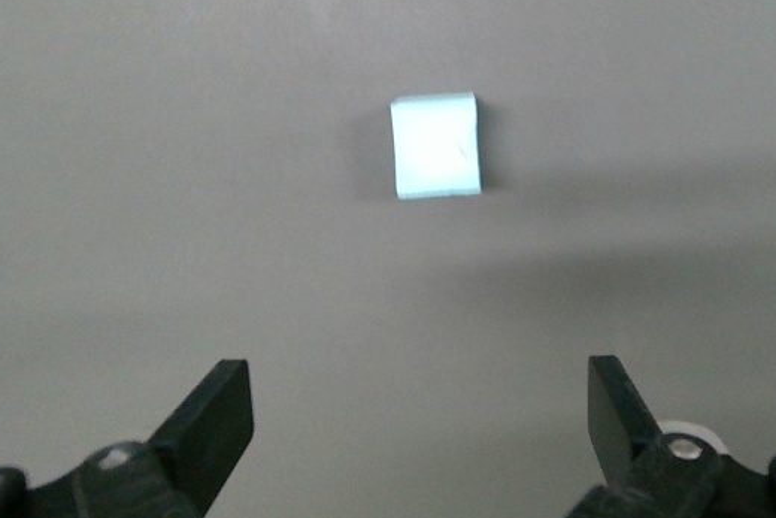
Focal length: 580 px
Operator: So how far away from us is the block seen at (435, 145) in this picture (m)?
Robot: In camera coordinates, the block seen at (435, 145) has a depth of 0.410 m.
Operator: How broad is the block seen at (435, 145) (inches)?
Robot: For the block seen at (435, 145), the width is 2.4 in.
